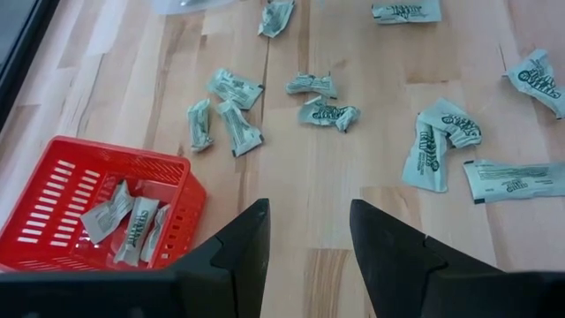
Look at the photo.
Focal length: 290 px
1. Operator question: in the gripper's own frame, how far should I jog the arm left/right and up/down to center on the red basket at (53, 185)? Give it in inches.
8.7 left; 2.0 down
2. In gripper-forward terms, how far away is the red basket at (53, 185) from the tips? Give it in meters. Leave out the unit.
0.135
